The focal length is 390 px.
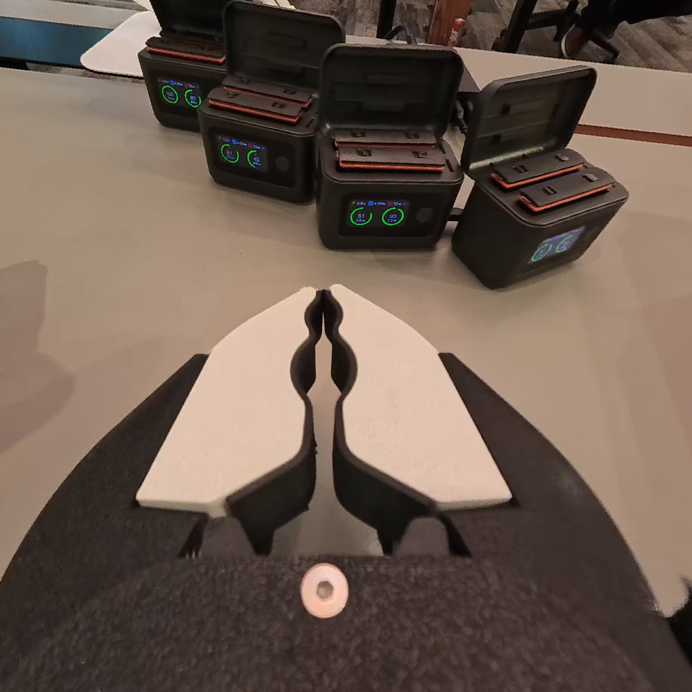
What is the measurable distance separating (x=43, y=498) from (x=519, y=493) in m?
0.165

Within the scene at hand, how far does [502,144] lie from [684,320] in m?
0.142

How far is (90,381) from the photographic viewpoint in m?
0.172

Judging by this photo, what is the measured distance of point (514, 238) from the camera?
19.7cm

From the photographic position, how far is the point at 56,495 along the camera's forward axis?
2.53 inches

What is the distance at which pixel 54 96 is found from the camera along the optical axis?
0.298 m

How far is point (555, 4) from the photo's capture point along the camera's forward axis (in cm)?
284.8

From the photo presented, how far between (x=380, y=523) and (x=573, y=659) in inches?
1.32

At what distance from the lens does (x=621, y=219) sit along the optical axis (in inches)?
10.99

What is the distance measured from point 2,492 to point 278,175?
0.675 ft

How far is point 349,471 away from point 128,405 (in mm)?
136

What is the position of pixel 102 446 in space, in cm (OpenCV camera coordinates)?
(-4.5, 1.8, 7.1)

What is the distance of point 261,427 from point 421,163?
0.171 meters

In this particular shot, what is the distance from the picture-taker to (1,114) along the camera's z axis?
27.7 cm

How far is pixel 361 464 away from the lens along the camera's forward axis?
72mm

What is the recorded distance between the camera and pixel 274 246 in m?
0.230

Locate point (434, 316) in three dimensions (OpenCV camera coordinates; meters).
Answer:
(0.047, -0.017, 0.214)

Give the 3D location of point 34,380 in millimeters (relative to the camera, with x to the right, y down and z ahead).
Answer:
(-140, 15, 169)
